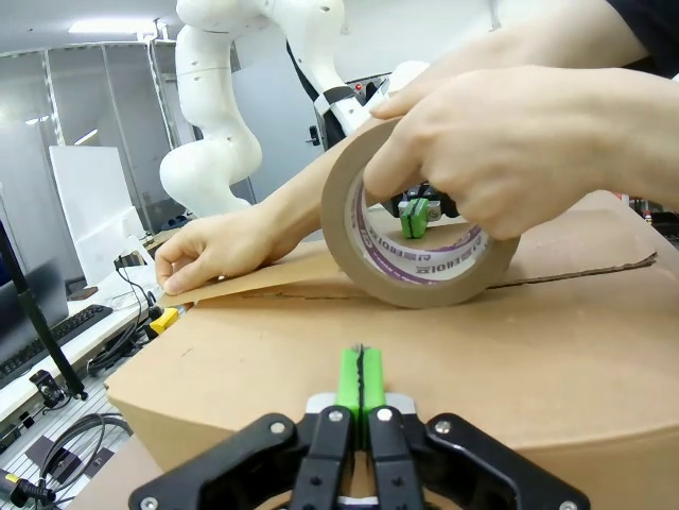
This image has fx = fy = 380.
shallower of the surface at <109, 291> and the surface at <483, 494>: surface at <483, 494>
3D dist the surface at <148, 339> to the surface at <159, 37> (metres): 3.5
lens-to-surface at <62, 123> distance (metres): 2.2
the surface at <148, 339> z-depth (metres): 0.8
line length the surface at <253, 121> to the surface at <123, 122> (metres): 1.5
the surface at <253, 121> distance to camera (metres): 3.8
